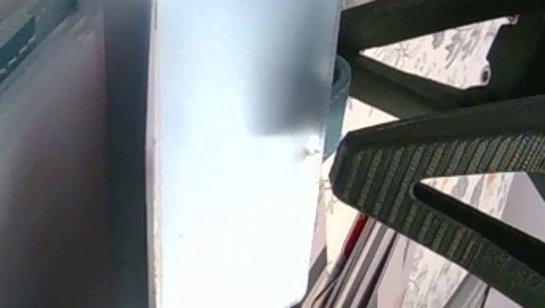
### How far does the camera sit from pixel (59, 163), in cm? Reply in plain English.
In this image, the depth of pixel (59, 163) is roughly 9.3 centimetres.

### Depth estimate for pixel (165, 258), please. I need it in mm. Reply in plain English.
Pixel (165, 258) appears at a camera distance of 127 millimetres.

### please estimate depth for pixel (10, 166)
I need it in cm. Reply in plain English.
Pixel (10, 166) has a depth from the camera of 8.2 centimetres.

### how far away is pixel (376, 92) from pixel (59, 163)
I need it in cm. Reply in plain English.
The distance of pixel (59, 163) from pixel (376, 92) is about 11.5 centimetres.

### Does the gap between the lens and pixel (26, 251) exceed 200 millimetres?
nope

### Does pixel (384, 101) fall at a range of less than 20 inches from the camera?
yep

